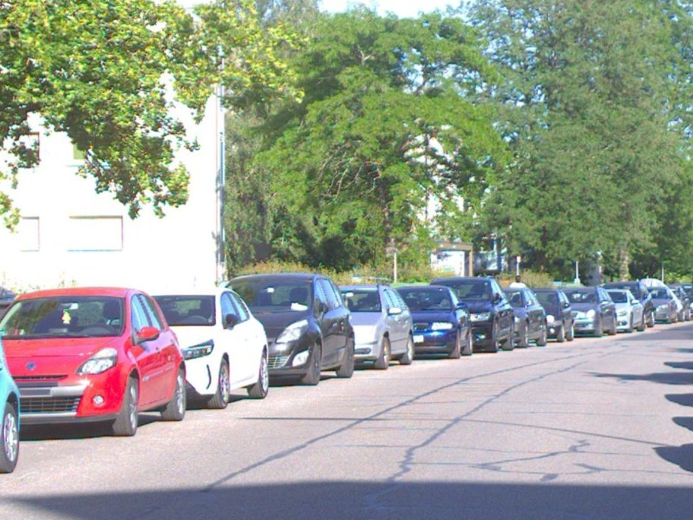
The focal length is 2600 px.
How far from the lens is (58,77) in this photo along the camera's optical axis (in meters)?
45.4

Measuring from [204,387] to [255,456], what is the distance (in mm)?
5506

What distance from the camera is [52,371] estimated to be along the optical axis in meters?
25.1

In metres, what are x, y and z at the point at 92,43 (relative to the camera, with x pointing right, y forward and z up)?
(-4.48, 46.02, 3.78)

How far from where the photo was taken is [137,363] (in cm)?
2544

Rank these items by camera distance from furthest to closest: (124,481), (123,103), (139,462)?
(123,103) → (139,462) → (124,481)

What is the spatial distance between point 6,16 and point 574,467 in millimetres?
24061

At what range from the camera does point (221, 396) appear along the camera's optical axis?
99.5ft

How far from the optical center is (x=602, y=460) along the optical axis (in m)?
21.9

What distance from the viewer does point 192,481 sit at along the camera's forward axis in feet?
66.1

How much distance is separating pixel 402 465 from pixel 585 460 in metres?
1.68

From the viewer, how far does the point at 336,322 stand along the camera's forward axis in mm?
37390

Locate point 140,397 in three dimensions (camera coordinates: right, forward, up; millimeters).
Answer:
(-2000, 25315, -1324)

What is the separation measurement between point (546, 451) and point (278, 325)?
10.6 metres

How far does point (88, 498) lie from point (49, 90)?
27.1 metres

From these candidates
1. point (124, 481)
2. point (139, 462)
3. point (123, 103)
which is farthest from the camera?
point (123, 103)

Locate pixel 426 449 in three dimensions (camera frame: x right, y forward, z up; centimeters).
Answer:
(72, 2327, -169)

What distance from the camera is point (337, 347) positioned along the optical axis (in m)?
37.2

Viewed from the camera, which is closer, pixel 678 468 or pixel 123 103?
pixel 678 468

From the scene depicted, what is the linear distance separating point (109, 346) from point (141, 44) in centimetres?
2014

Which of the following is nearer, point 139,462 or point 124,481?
point 124,481

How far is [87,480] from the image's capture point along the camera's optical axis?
2036 cm
